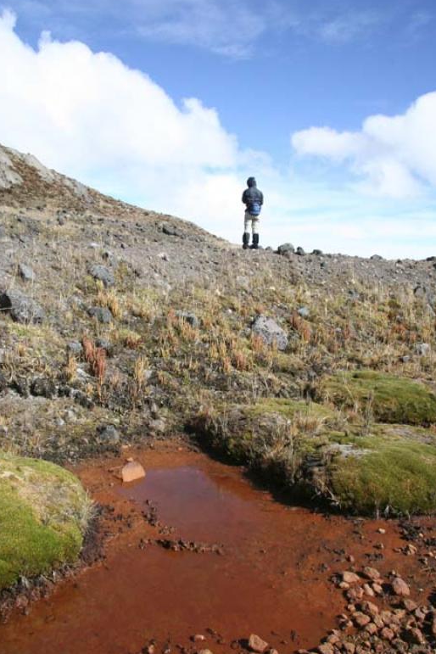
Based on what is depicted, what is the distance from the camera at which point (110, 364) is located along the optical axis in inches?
468

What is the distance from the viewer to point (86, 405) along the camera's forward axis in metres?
10.4

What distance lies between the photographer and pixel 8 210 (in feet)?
85.8

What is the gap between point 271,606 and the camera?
564 centimetres

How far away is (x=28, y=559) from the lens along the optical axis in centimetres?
583

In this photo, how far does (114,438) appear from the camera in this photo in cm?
959

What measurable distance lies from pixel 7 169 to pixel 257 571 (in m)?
32.7

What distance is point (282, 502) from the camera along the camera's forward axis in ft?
26.3

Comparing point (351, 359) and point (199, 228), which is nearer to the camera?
point (351, 359)

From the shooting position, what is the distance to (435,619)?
17.6ft

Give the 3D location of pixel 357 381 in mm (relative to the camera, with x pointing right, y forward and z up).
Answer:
(3293, 12910, -1282)

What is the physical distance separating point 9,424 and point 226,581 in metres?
5.06

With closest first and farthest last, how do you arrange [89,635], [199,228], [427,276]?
1. [89,635]
2. [427,276]
3. [199,228]

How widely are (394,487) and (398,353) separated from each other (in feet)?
27.2

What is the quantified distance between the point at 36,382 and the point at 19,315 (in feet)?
7.82

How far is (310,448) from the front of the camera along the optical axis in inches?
346

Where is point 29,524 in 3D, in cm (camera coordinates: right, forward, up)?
(-214, 620, -224)

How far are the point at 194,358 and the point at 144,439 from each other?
137 inches

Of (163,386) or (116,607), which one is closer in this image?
(116,607)

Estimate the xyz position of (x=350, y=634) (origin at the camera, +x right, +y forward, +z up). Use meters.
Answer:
(1.27, 5.22, -2.95)

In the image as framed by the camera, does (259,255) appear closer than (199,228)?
Yes

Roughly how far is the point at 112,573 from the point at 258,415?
4608mm

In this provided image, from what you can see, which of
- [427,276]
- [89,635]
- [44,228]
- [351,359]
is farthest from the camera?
[427,276]
